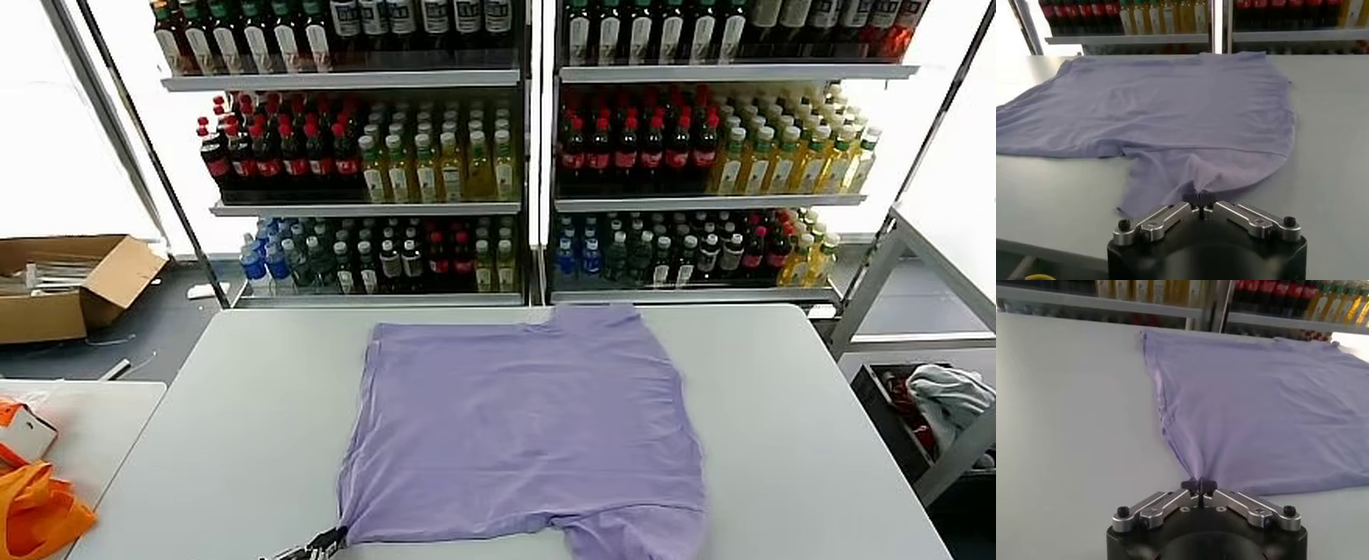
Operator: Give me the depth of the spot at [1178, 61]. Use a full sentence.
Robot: The distance from the camera to the spot at [1178, 61] comes out to 64.9 cm.
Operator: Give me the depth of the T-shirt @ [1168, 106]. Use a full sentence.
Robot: The distance from the camera to the T-shirt @ [1168, 106] comes out to 46.1 cm.
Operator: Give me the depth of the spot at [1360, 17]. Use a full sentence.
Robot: The distance from the camera to the spot at [1360, 17] comes out to 97.2 cm.
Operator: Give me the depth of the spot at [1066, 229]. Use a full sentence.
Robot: The distance from the camera to the spot at [1066, 229] comes out to 26.8 cm.
